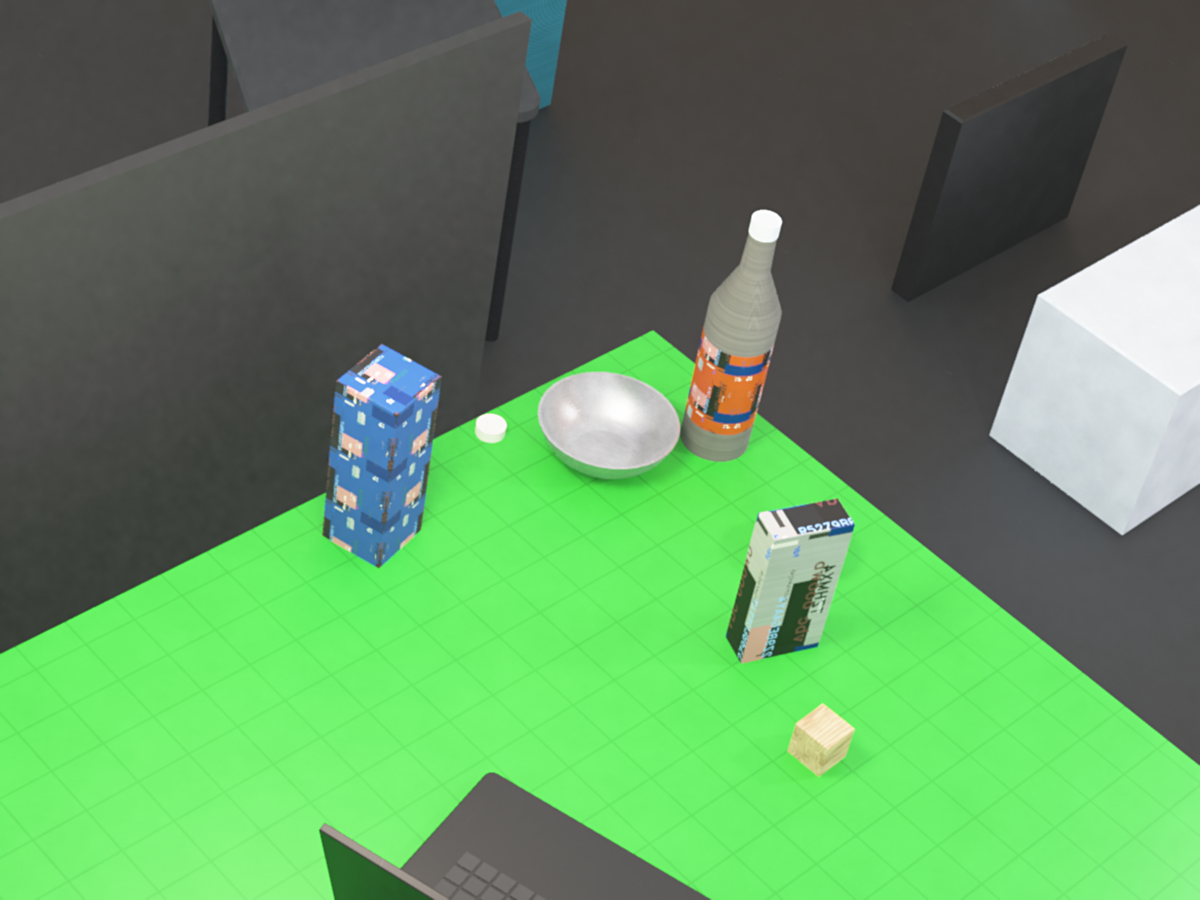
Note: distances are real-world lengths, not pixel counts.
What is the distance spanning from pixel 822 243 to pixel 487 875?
7.307ft

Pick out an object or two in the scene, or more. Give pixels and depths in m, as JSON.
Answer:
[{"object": "bowl", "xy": [608, 424], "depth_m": 2.559}, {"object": "box", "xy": [380, 455], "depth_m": 2.262}]

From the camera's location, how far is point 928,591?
2.45 meters

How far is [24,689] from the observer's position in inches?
85.83

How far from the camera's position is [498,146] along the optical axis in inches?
108.49

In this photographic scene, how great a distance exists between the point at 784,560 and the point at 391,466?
387mm

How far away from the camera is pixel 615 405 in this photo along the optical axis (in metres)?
2.56

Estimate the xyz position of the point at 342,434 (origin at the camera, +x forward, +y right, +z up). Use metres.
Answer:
(2.277, -0.249, 0.015)

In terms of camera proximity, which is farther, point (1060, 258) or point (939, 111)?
point (939, 111)

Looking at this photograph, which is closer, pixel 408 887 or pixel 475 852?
pixel 408 887

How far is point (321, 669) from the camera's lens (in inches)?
88.59

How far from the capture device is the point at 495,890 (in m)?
2.08

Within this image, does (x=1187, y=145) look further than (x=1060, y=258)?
Yes

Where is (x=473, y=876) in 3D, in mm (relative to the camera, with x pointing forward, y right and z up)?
(2084, -112, -377)

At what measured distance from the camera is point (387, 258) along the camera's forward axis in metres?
2.73

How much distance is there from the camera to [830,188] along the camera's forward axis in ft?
13.96

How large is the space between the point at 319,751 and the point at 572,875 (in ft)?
0.88

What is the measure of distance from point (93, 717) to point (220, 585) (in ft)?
0.67
